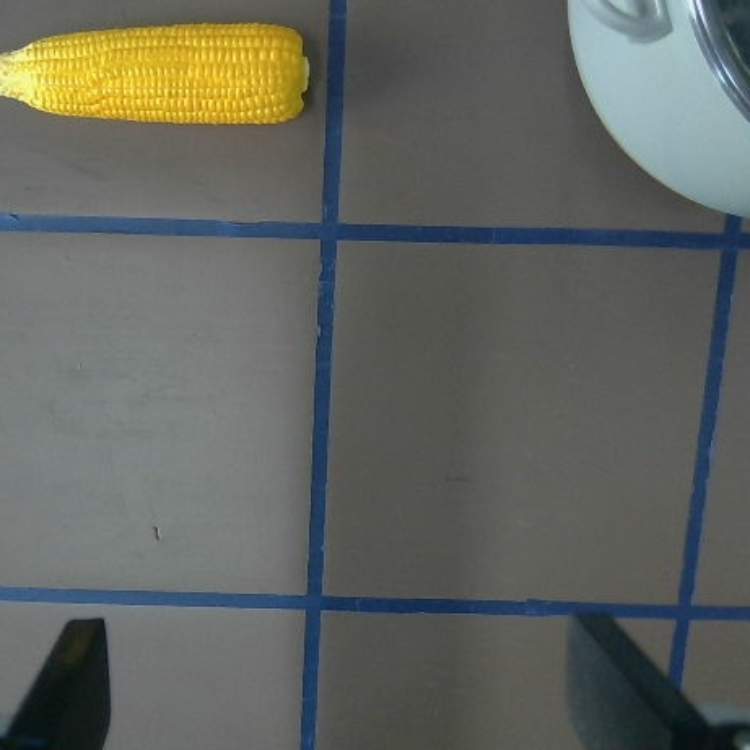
Q1. If I nudge the corn horizontally to decrease its separation from the gripper, does it move right or left? Return JSON.
A1. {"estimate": "right"}

Q2. Splitting the image down the middle and listing items per half, on which half's list, right or left, does the corn appear? Return JSON.
A2. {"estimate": "left"}

